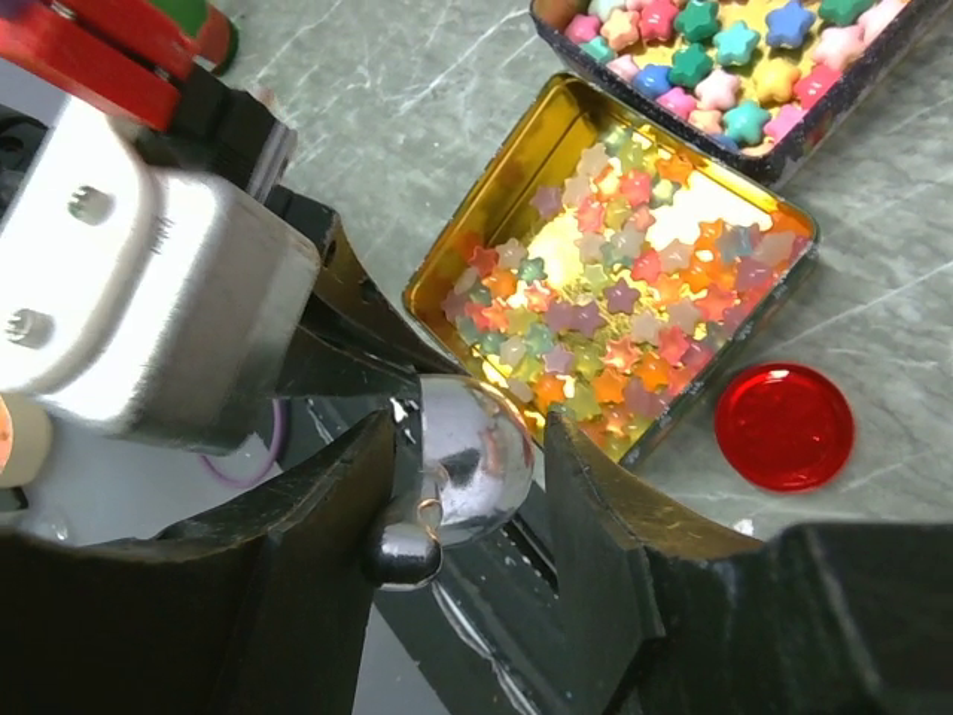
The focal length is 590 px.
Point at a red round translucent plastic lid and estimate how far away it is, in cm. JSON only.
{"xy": [783, 426], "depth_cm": 30.1}
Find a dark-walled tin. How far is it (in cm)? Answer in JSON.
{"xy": [670, 127], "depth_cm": 30.4}
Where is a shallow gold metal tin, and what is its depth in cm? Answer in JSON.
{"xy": [474, 209], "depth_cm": 36.1}
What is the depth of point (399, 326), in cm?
20.5
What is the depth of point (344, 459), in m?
0.109
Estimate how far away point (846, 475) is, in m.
0.289
